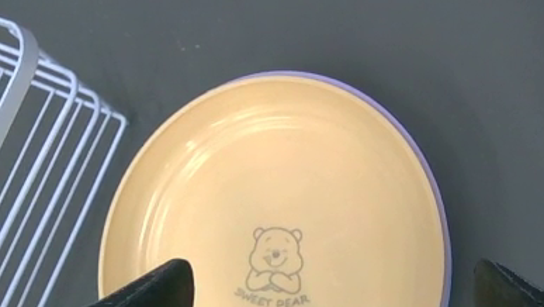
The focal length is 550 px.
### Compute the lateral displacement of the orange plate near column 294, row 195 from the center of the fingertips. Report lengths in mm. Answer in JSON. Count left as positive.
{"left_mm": 25}

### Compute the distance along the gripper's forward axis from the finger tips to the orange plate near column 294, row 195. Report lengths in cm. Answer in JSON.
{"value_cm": 12.0}

